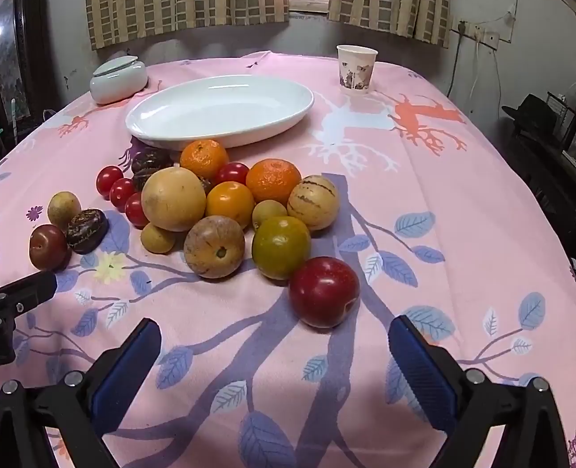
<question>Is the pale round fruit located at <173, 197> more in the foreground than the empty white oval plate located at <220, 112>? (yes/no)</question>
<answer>Yes</answer>
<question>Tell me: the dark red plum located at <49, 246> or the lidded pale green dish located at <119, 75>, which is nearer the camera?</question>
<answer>Should be the dark red plum.</answer>
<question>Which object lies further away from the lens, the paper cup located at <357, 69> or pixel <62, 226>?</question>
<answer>The paper cup located at <357, 69> is further away.</answer>
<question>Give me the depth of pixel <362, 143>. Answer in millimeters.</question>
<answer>Roughly 303 mm from the viewpoint.</answer>
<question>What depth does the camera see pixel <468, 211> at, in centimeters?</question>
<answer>Approximately 22.6 cm.</answer>
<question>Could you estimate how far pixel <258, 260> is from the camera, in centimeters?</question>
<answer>About 16.8 cm.</answer>
